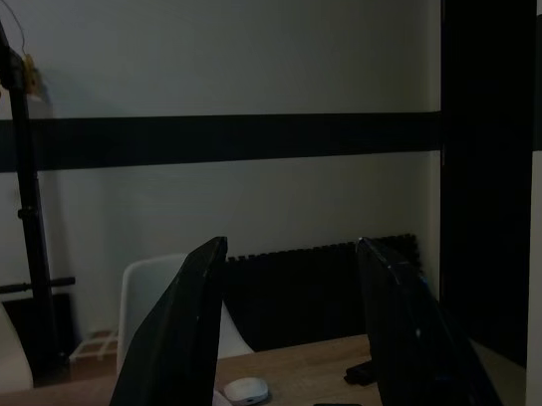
The difference in camera distance, the point at x=126, y=289 minus the point at x=172, y=349, is 1.114 meters.
The camera is separated from the point at x=192, y=334 by 0.071 meters.
The depth gap between the point at x=159, y=376 and the farther point at x=309, y=359 is 0.634 meters.
Measured from the camera, the point at x=373, y=303 is 0.096 meters away.
The range from the camera to the point at x=529, y=361 is 0.715 meters.
The point at x=192, y=334 and the point at x=373, y=303 are 0.046 meters apart.
